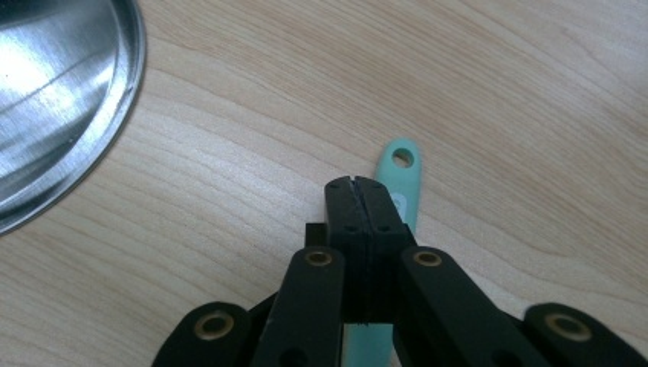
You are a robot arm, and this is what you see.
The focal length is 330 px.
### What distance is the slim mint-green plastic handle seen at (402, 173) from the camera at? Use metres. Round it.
Relative to the camera, the slim mint-green plastic handle seen at (402, 173) sits at a depth of 0.12 m.

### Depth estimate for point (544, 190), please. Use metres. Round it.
From the viewpoint of this photo, point (544, 190) is 0.13 m away.

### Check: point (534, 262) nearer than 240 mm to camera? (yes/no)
yes

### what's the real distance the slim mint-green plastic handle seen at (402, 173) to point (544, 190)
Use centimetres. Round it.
Measured in 3D, the distance from the slim mint-green plastic handle seen at (402, 173) to point (544, 190) is 6 cm.

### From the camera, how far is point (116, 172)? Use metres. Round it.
Measured from the camera, point (116, 172) is 0.12 m away.

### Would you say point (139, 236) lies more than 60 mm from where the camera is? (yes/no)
yes

